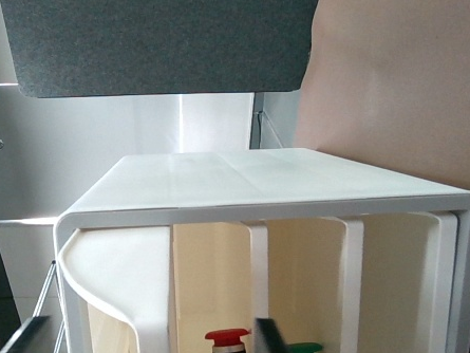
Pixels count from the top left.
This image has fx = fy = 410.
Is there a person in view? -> No, there is no person in view.
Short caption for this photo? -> White storage unit with compartments
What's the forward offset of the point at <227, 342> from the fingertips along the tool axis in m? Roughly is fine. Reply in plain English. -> Around 0.18 metres to go.
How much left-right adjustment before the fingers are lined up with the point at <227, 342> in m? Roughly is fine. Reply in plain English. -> I'd say 0.05 metres right.
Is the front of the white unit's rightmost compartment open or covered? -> Open
